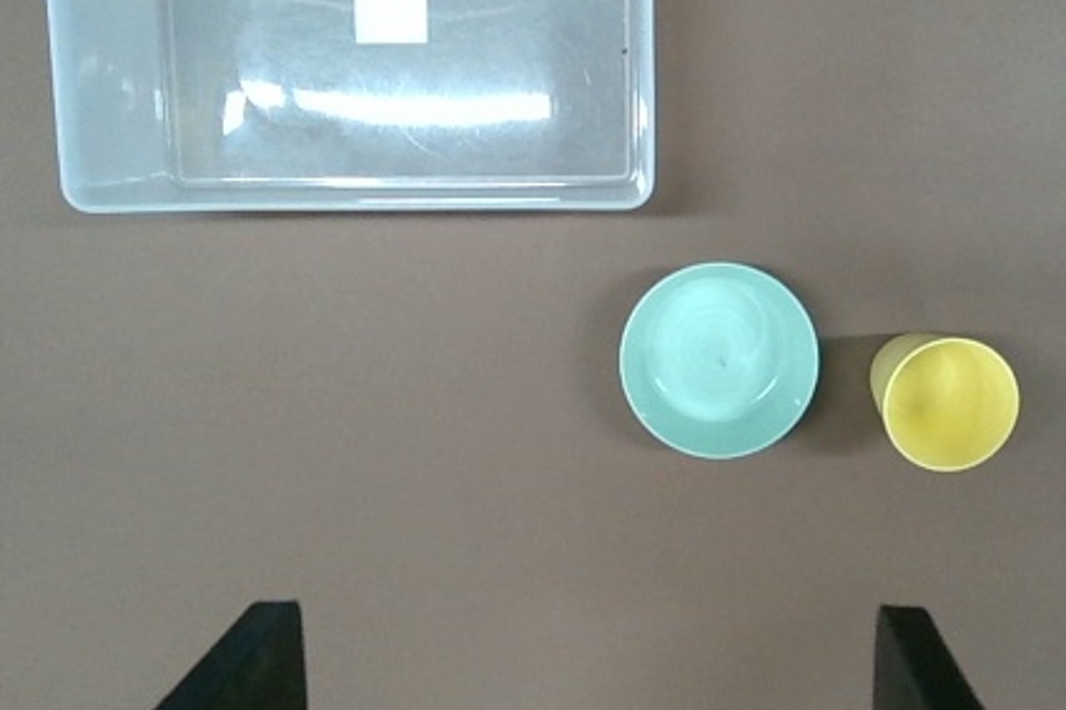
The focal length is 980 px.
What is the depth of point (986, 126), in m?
0.607
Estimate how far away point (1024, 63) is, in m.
0.601
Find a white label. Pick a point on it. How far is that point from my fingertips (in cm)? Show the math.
Where the fingertips would meet: at (589, 664), depth ≈ 16.4 cm
White label: at (387, 11), depth ≈ 60.1 cm
Forward = object depth - fingertip depth = 60.1 - 16.4 = 43.7 cm
Right of the fingertips ≈ -15.2 cm
Down from the fingertips ≈ -23.9 cm
Total distance = sqrt(forward^2 + right^2 + down^2) = sqrt(43.7^2 + (-15.2)^2 + (-23.9)^2) = 52.1 cm
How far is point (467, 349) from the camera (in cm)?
62.8
